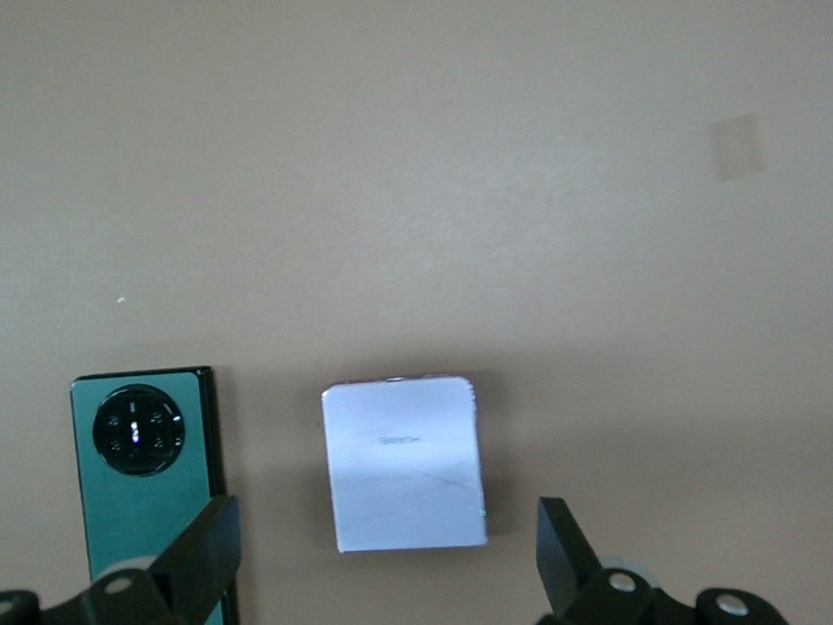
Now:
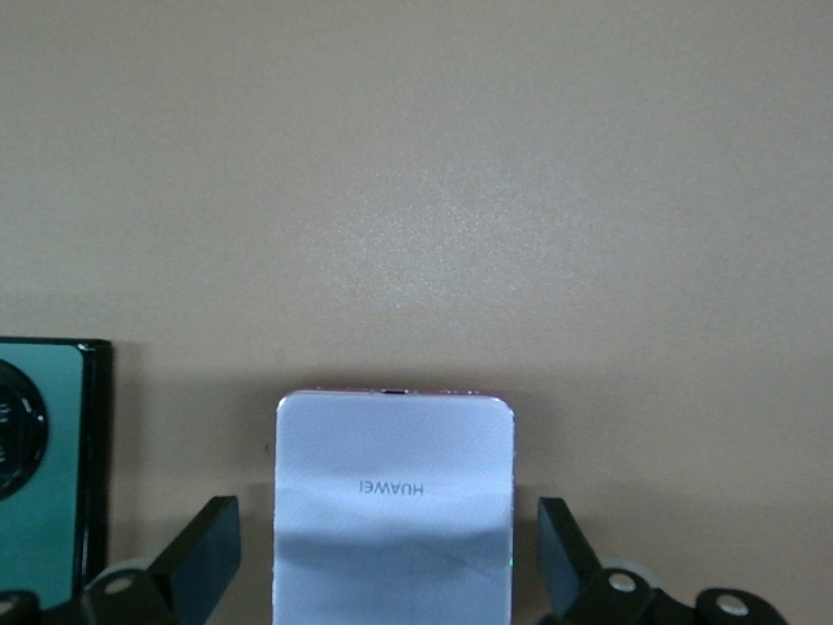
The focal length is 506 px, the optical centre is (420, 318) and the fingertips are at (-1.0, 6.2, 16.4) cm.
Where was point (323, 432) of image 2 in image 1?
[353, 409]
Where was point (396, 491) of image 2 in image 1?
[402, 442]
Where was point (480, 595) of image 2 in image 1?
[462, 500]
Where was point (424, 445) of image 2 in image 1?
[417, 411]
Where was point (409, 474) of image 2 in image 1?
[409, 430]
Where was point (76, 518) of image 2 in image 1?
[208, 478]
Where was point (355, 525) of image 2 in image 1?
[379, 465]
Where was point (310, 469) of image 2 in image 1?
[347, 433]
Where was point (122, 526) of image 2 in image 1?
[233, 481]
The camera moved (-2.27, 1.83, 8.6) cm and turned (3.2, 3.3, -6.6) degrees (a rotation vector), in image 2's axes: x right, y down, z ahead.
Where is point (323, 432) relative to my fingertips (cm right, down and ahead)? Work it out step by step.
Match in image 1: (353, 409)
Lens distortion: small, but the point shifts too little to triangulate reliably
Depth by eye ~ 15.3 cm
Right of the camera = (x - centre x) * depth / focal length = (323 - 420) * 15.3 / 506 = -2.9 cm
Down from the camera = (y - centre y) * depth / focal length = (432 - 318) * 15.3 / 506 = 3.4 cm
Offset = (right, down, depth) - fingertips = (-2.9, 3.4, 15.3) - (-1.0, 6.2, 16.4) = (-1.9, -2.8, -1.1) cm
Between the fingers? no
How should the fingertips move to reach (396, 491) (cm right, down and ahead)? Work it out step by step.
Match in image 1: (402, 442)
Lens distortion: small
With the camera's turn undone = (402, 442) rotated by (-3.2, -3.3, 6.6) degrees = (356, 468)
Disparity in x = 356 - 396 = -40 px
Pixels from centre = 356 - 420 = -64 px
Depth = (focal length * move right - pixels from centre * move ahead) / disparity = (506 * (-2.27) - (-64) * 8.6) / (-40) = (-1148.62 - (-550.4)) / (-40) = -598.22 / (-40) = 15.0 cm
Right of the camera = (x - centre x) * depth / focal length = (396 - 420) * 15.0 / 506 = -0.7 cm
Down from the camera = (y - centre y) * depth / focal length = (491 - 318) * 15.0 / 506 = 5.1 cm
Offset = (right, down, depth) - fingertips = (-0.7, 5.1, 15.0) - (-1.0, 6.2, 16.4) = (0.3, -1.1, -1.4) cm
Between the fingers? maybe
